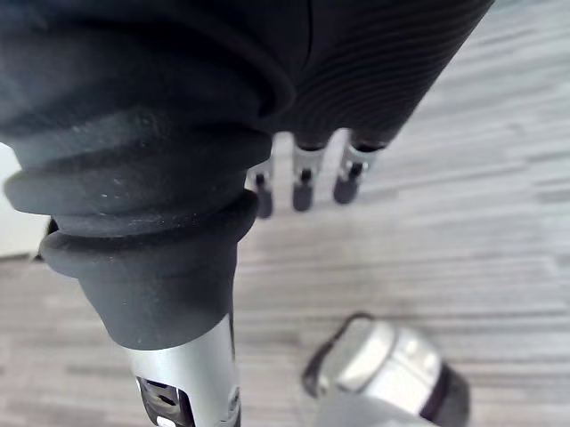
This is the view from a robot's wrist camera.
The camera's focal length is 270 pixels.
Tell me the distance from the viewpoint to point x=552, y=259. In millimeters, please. 464 mm
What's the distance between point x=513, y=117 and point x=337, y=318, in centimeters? 54.8 cm
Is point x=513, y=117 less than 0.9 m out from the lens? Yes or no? Yes
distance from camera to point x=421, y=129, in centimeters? 59.8 cm
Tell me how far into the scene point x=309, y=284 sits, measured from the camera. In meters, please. 0.577 m
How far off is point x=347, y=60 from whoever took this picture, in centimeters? 6.4 cm
